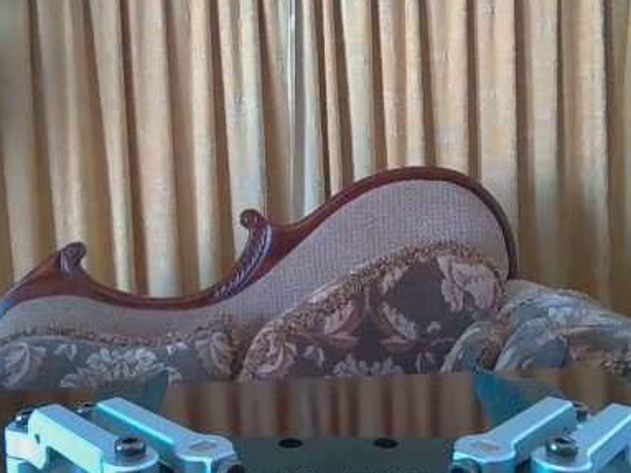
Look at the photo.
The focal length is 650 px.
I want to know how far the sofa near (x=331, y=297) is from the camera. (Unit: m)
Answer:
Looks like 1.770 m.
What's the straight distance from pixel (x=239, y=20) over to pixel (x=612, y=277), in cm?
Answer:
Looks like 177.6 cm.
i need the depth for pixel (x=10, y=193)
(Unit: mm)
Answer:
Maybe 2501 mm.
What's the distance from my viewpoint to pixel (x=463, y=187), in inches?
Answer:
79.1 in, roughly.
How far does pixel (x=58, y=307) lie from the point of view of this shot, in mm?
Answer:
1928 mm.
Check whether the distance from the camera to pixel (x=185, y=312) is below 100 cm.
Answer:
no
